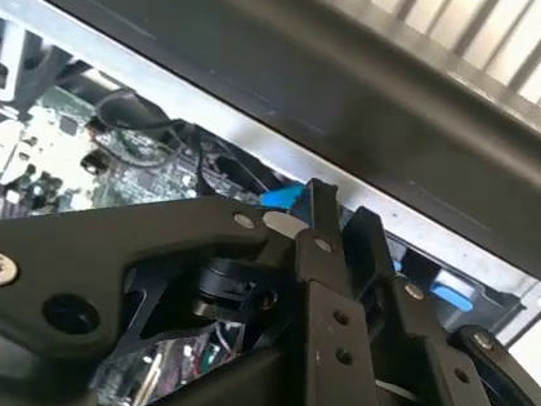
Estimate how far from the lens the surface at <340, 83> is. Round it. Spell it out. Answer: six inches
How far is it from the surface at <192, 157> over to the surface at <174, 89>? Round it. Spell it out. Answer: seven inches
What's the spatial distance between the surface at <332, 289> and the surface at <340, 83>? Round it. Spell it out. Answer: three inches
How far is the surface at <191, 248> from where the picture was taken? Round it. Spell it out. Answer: four inches
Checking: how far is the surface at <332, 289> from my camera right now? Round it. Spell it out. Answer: four inches
